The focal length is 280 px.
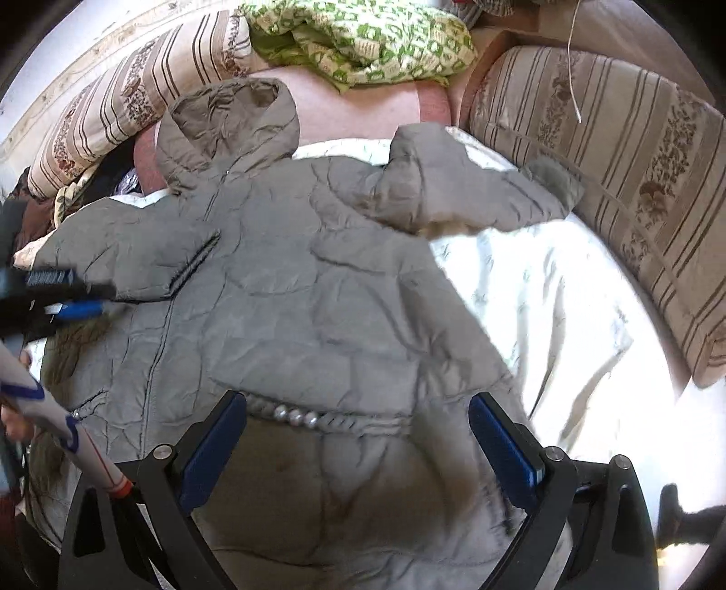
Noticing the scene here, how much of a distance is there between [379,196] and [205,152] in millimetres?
391

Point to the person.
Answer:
(50,409)

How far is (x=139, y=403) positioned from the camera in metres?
0.164

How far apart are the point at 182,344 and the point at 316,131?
0.527 m

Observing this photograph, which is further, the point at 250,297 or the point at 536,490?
the point at 250,297

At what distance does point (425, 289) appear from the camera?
0.646 feet

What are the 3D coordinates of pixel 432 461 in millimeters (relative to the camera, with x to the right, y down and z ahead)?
(39, 80, 132)

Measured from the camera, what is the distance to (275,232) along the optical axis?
307 mm

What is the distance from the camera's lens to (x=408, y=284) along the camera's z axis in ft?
0.674

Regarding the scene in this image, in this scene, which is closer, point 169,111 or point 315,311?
point 315,311

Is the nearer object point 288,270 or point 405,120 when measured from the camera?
point 288,270

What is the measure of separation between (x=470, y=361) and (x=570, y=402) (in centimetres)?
10.9

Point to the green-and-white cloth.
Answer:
(363, 41)

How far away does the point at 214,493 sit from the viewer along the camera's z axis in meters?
0.124

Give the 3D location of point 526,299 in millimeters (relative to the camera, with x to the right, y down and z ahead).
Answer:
(165, -14, 241)

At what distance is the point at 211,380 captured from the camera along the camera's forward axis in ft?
0.570

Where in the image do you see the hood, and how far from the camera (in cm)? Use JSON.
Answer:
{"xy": [229, 125], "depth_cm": 42.6}

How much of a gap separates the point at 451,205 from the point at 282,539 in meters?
0.322

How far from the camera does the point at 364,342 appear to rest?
0.187 meters

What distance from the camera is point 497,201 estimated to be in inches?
12.34
